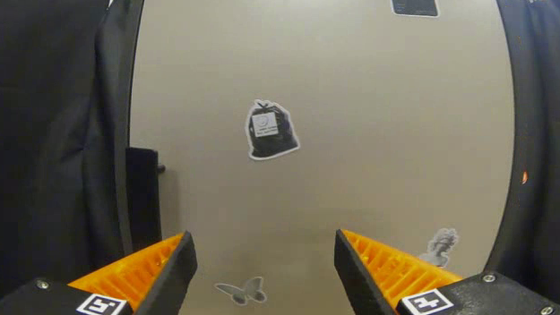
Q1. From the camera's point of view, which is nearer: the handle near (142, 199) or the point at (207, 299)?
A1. the handle near (142, 199)

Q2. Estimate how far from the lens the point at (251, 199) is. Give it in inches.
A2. 9.3 inches

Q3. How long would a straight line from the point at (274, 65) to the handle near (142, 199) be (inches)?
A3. 6.5 inches

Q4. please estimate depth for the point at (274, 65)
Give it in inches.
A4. 8.6 inches

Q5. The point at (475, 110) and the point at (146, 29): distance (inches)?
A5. 12.4 inches

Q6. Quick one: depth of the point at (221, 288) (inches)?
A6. 9.9 inches

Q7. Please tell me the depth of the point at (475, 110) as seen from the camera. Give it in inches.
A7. 8.2 inches

